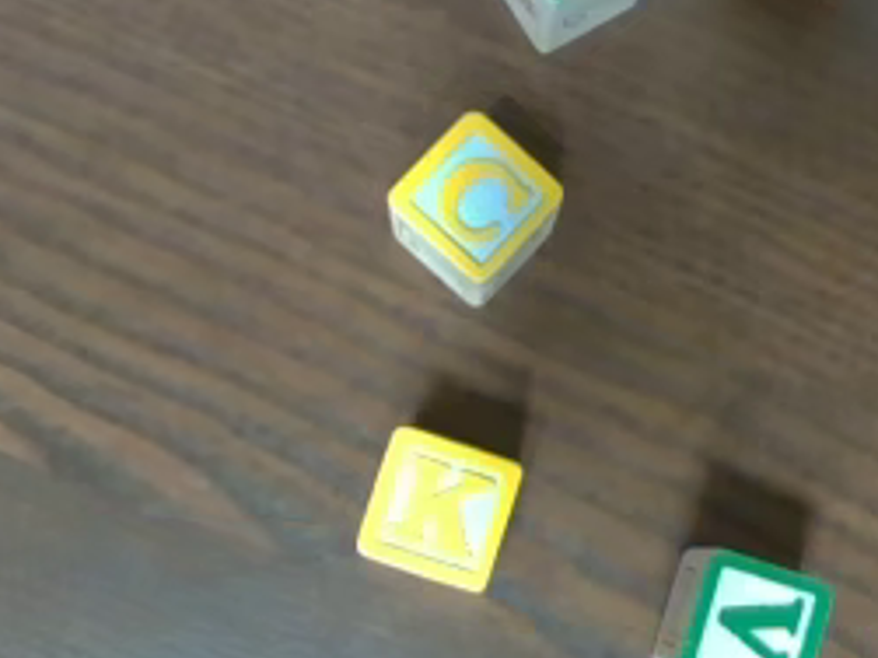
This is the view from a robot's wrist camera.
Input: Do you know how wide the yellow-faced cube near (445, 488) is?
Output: It's about 29 mm across.
